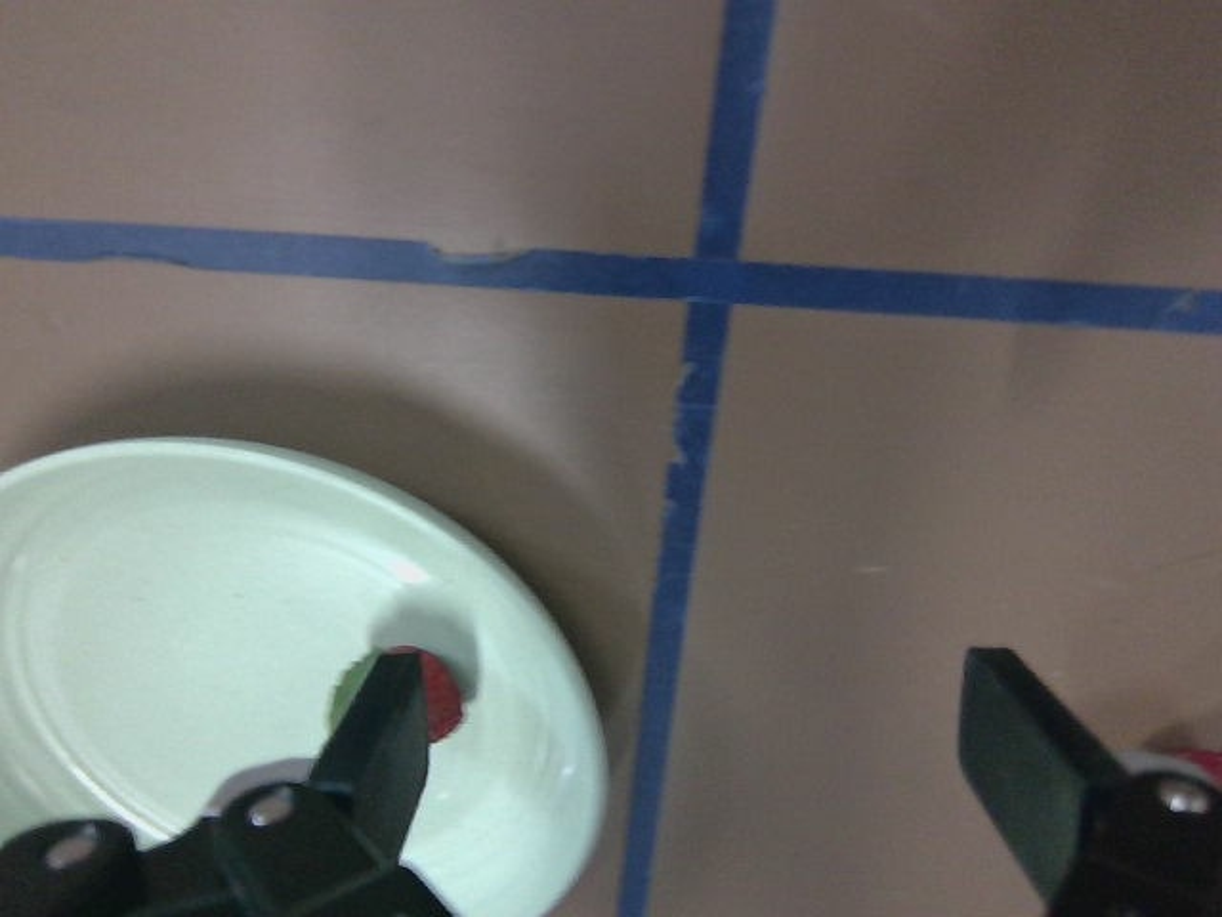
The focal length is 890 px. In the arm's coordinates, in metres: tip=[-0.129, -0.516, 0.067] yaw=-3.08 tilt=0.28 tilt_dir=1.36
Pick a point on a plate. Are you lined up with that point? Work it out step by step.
Plate: pixel (197, 583)
Going straight down, the gripper lands at: (698, 484)
Offset right in the image: about -0.134 m
Offset up in the image: about -0.031 m
Image right, in the arm's axes = (cos(yaw), sin(yaw)) = (cos(-3.08), sin(-3.08)) = (-0.998, -0.062)
Image up, in the arm's axes = (-sin(yaw), cos(yaw)) = (0.062, -0.998)
Move = offset right * image right + offset up * image up = -0.134 * (-0.998, -0.062) + (-0.031) * (0.062, -0.998) = (0.132, 0.039) m
Goal = tip + move = (-0.129, -0.516) + (0.132, 0.039) = (0.003, -0.477) m
Distance to move = sqrt(0.132^2 + 0.039^2) = 0.138 m
Lined up (within 0.02 m)? 0.138 >= 0.02, so no
